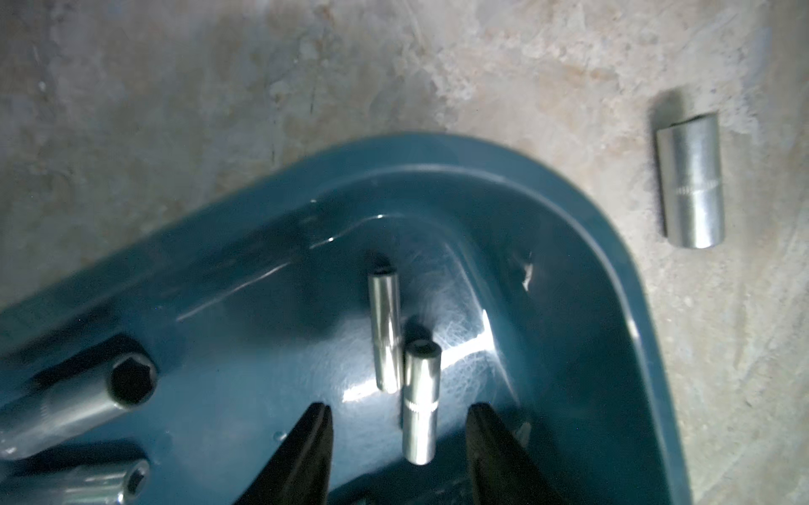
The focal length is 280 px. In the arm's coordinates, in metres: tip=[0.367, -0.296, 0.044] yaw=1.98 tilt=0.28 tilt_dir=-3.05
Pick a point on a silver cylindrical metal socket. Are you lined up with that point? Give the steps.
Silver cylindrical metal socket: pixel (422, 351)
Spot straight below the gripper: (394, 370)
Error right in the picture ≈ 0.012 m
Error up in the picture ≈ 0.008 m
Picture right, in the arm's axes = (cos(yaw), sin(yaw)) = (cos(1.98), sin(1.98)) = (-0.398, 0.917)
Picture up, in the arm's axes = (-sin(yaw), cos(yaw)) = (-0.917, -0.398)
Move = error right * picture right + error up * picture up = 0.012 * (-0.398, 0.917) + 0.008 * (-0.917, -0.398) = (-0.012, 0.008) m
Target = tip + move = (0.367, -0.296) + (-0.012, 0.008) = (0.355, -0.288) m
Length of the move = sqrt((-0.012)^2 + 0.008^2) = 0.014 m
Lined up (within 0.02 m)? 0.014 < 0.02, so yes
